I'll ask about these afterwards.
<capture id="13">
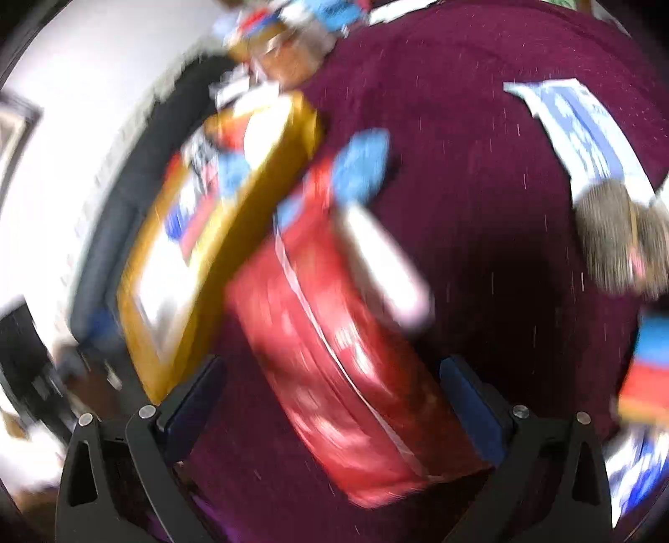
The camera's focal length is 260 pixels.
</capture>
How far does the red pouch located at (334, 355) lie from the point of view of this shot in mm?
104 millimetres.
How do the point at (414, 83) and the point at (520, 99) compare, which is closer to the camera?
The point at (520, 99).
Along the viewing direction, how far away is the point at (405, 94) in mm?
189 millimetres.
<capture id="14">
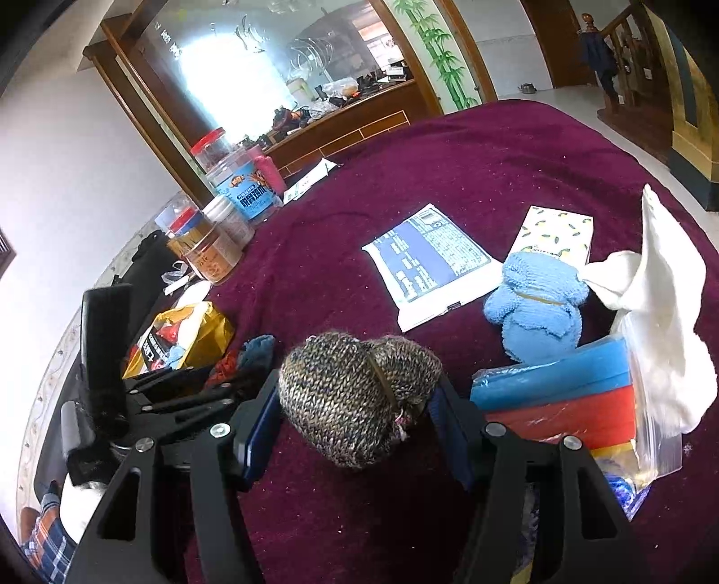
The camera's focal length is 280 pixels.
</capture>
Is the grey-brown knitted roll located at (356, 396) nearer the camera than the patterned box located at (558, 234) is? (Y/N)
Y.
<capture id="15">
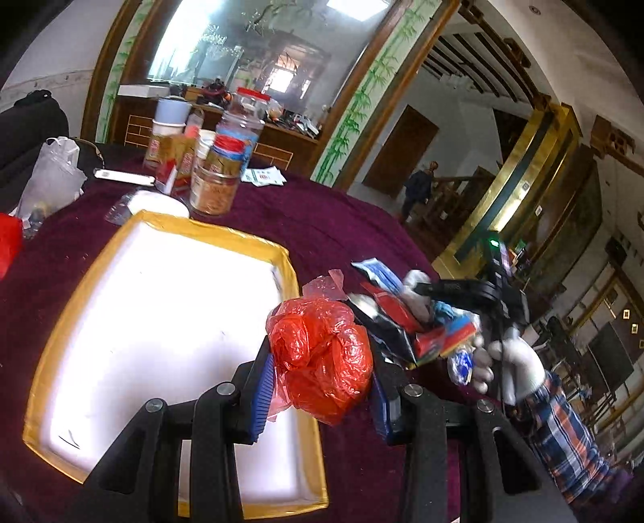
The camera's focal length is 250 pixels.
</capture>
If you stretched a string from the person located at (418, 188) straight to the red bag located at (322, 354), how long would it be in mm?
3412 millimetres.
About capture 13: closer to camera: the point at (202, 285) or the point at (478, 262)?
The point at (478, 262).
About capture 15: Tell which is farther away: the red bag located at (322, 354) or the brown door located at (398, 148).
The brown door.
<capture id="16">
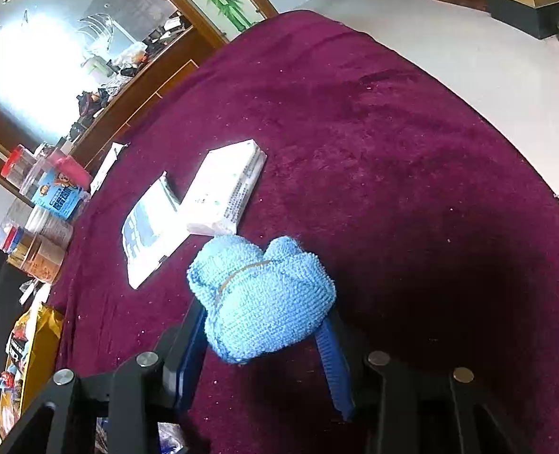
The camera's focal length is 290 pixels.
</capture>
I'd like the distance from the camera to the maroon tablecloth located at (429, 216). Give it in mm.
126 millimetres.
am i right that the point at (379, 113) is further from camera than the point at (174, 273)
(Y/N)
N.
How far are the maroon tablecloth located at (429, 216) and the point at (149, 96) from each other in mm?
1263 millimetres.
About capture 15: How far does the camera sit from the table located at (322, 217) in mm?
610 millimetres.
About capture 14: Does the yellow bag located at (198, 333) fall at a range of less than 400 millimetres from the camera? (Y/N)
Y.
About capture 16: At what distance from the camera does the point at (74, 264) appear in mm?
416 millimetres.
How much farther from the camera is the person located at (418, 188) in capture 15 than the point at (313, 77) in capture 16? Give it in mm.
2726 millimetres.
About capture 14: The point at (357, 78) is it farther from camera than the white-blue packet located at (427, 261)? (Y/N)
Y.
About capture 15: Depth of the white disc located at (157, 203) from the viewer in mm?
351 millimetres.
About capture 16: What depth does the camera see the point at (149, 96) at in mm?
1075 millimetres.
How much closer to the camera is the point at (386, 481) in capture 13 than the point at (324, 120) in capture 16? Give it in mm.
127 millimetres.
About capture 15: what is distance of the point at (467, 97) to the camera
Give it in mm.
3130 millimetres.
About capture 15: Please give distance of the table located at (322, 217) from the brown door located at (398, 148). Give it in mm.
4710 millimetres.
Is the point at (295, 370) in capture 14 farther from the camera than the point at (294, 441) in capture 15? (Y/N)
N.
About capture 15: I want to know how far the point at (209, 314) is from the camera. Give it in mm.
254 millimetres.
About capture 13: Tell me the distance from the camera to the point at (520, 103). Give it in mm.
131 millimetres.
